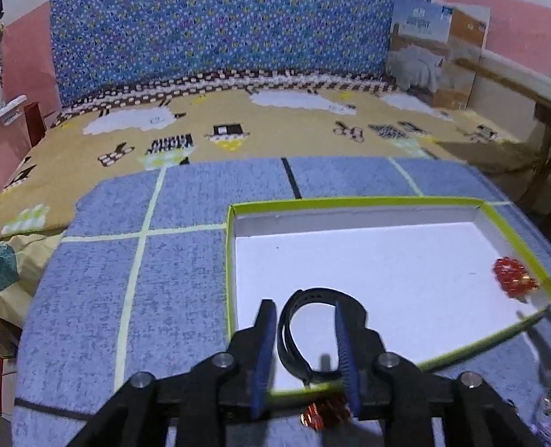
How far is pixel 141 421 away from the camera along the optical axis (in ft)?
0.166

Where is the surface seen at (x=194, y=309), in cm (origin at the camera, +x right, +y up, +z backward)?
(-5.9, -6.0, -18.4)

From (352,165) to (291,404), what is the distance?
11.76 inches

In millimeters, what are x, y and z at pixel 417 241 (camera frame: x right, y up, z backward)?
(136, -17, -240)

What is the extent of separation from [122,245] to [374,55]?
4.933 ft

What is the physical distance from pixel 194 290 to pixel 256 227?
76 mm

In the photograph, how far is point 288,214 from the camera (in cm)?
23.6

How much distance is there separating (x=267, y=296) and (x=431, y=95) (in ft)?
4.124

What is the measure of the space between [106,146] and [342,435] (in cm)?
70.8

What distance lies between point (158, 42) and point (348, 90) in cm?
87.2

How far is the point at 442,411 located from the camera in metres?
0.056

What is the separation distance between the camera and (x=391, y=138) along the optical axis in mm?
637

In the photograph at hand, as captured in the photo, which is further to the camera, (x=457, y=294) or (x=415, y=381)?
(x=457, y=294)

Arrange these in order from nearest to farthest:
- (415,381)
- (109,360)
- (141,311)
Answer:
1. (415,381)
2. (109,360)
3. (141,311)

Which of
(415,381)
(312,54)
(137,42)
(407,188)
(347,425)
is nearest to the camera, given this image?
(415,381)

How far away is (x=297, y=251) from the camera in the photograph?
0.751 feet

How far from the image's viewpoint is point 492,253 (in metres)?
0.228

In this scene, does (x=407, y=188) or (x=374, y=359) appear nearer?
(x=374, y=359)

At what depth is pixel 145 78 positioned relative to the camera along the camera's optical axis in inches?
40.88

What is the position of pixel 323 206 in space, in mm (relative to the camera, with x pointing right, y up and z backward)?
(41, 14, -237)

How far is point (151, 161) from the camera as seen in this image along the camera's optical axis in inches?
19.13

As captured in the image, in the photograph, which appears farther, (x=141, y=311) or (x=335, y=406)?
(x=141, y=311)

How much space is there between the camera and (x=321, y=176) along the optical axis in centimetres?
32.6
